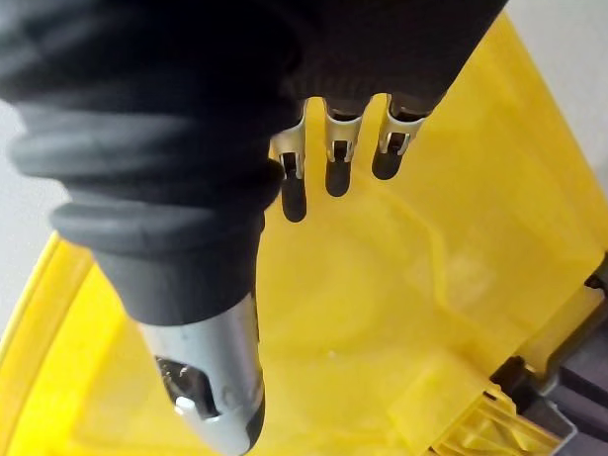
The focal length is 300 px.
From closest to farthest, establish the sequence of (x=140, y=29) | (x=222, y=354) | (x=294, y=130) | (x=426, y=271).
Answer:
1. (x=140, y=29)
2. (x=222, y=354)
3. (x=294, y=130)
4. (x=426, y=271)

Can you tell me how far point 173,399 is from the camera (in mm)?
67

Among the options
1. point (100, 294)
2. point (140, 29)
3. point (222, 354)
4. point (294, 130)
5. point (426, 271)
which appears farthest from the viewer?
point (426, 271)

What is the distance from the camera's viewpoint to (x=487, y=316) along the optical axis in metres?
0.223

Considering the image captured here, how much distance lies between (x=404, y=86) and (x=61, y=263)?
0.168 m

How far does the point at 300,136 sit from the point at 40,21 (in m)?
0.088

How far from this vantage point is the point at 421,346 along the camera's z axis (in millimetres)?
223

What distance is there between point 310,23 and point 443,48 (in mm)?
29

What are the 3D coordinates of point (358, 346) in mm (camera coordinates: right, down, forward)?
(39, 85, 212)

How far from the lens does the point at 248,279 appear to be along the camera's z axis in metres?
0.062

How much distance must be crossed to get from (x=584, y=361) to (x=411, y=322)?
0.395ft

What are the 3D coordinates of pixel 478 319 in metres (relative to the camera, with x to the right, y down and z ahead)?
(0.130, 0.068, 0.222)

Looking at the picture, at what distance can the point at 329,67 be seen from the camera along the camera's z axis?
6.5cm

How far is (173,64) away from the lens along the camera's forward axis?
0.042m

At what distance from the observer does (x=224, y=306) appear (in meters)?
0.059

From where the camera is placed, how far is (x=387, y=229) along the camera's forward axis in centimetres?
19.1

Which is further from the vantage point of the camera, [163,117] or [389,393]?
[389,393]

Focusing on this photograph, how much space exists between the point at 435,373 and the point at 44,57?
0.877 feet

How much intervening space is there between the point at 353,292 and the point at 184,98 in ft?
0.578

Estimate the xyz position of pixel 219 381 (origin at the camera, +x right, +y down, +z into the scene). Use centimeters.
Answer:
(-1.9, 3.5, 6.6)

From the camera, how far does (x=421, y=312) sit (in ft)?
0.709

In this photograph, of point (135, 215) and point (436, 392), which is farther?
point (436, 392)
